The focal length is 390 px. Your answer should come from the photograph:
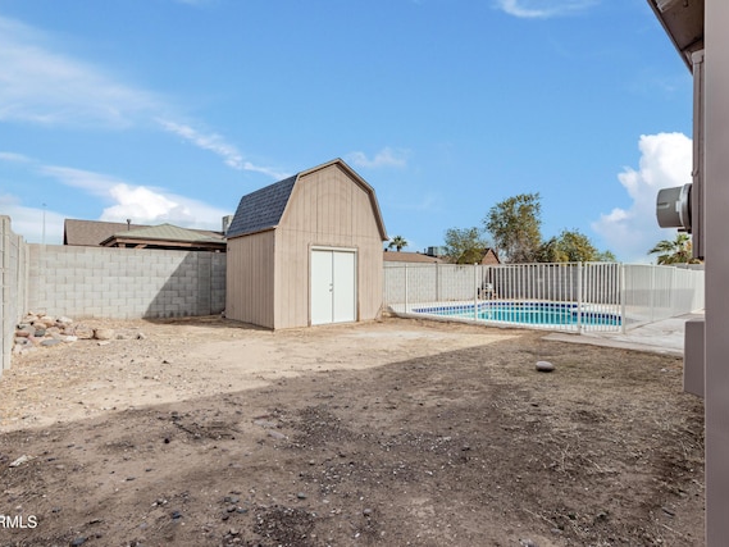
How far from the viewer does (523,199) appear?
22728 mm

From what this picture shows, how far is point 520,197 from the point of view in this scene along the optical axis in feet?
74.8

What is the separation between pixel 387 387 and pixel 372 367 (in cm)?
109

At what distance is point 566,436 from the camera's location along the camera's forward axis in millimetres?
3164

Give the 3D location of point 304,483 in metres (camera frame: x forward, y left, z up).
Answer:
(2.38, 0.37, -1.30)

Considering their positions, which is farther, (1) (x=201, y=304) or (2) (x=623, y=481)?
(1) (x=201, y=304)

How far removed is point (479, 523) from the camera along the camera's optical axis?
2.01m

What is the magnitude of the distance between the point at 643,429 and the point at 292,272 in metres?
7.98

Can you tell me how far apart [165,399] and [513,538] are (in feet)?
11.6

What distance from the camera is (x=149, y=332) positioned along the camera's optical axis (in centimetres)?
877

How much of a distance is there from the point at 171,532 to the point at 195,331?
7971 millimetres

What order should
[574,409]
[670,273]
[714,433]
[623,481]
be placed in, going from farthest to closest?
[670,273], [574,409], [623,481], [714,433]

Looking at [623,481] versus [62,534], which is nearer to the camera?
[62,534]

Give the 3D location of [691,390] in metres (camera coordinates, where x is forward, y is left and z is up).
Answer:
(1.19, -0.99, -0.35)

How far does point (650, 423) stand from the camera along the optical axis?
347 cm

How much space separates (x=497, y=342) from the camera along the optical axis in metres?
7.90

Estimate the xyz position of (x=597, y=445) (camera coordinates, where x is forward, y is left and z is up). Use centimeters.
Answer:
(300, -178, -132)

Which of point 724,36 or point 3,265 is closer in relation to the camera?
point 724,36

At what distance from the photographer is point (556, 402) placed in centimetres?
402

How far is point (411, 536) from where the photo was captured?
1.89m

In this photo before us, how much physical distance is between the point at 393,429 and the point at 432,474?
0.78m

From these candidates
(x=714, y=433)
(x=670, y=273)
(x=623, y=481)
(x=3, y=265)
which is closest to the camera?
(x=714, y=433)

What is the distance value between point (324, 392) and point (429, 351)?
305 cm
